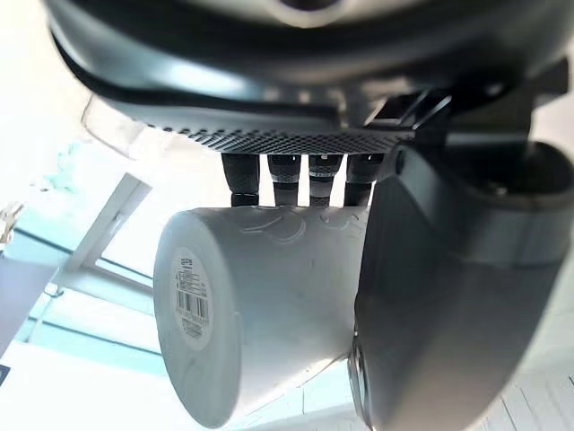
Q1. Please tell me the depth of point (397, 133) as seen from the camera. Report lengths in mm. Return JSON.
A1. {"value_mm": 64}

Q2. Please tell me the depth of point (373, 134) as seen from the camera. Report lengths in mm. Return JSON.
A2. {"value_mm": 65}

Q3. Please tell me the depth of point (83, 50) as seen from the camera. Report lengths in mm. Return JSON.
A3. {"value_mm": 45}

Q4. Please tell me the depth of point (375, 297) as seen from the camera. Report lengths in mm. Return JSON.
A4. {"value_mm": 64}

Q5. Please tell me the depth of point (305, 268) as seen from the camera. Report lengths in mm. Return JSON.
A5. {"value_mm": 86}

